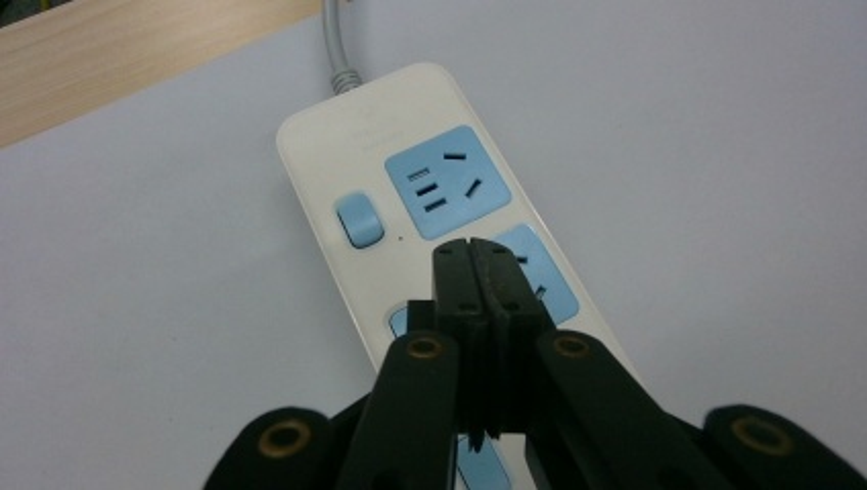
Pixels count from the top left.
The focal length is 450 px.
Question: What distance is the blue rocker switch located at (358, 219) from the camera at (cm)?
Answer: 15 centimeters from the camera.

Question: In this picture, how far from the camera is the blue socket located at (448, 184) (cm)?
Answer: 15 centimeters, roughly.

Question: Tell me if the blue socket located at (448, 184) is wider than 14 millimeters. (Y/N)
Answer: Y

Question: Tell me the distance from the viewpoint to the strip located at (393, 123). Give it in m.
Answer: Its depth is about 0.16 meters.

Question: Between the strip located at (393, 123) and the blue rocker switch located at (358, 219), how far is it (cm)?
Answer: Straight line: 4 centimeters.

